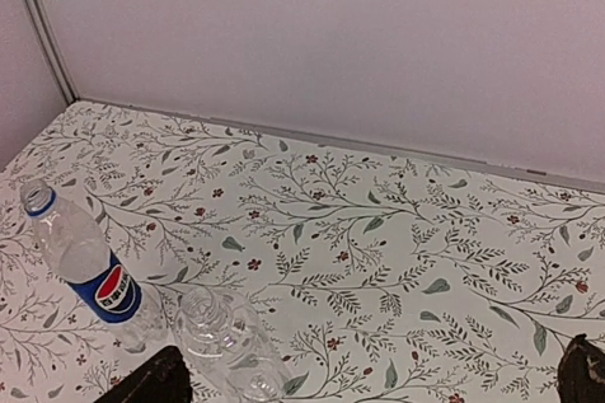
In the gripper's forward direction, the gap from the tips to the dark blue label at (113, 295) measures 19.1 cm.
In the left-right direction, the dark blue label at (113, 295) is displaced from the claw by 23.8 cm left.
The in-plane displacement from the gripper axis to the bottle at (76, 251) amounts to 24.4 cm left and 11.7 cm down.
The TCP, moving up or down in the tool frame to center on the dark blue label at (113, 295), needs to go 18.1 cm down.
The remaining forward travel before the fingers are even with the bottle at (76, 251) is 17.4 cm.
